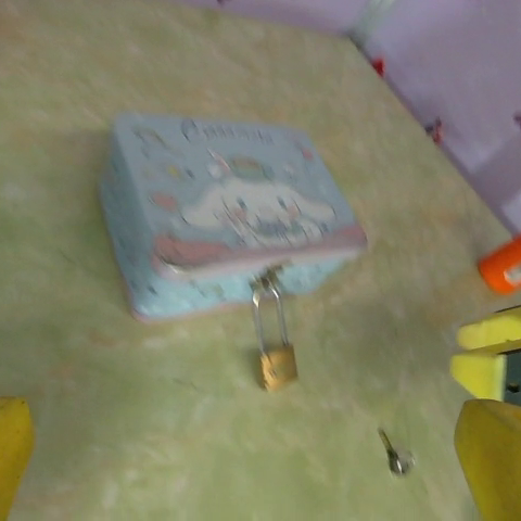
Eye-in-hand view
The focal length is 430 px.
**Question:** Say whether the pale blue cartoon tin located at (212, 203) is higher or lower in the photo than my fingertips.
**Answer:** higher

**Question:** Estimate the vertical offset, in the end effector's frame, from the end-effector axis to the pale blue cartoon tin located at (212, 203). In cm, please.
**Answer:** 3.1 down

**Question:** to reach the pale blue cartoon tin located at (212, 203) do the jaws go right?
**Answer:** no

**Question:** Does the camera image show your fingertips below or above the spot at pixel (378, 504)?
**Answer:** above

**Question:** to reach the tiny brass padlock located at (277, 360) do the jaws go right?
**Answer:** yes

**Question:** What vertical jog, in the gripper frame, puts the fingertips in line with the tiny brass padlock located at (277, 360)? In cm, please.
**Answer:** 13.6 down

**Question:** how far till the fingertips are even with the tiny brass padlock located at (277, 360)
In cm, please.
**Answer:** 16.0

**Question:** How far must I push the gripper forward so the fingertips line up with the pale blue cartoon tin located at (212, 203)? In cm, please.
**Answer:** 19.3

